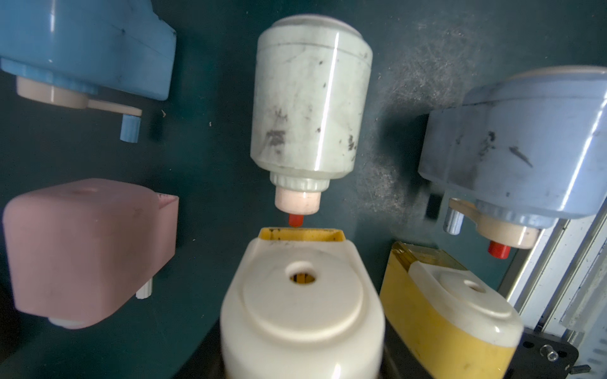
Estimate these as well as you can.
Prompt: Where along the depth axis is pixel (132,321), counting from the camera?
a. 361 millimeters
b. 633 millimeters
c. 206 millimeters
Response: c.

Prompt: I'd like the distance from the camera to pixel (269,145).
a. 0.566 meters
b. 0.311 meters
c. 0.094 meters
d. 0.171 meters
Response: c.

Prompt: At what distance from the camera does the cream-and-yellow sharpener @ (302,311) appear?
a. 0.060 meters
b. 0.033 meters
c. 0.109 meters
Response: a.

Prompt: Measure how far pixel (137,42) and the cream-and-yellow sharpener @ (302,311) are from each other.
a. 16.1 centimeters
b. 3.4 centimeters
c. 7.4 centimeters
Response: a.

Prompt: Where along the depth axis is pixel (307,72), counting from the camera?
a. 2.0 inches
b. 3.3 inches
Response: b.

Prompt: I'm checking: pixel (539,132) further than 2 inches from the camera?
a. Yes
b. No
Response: a.

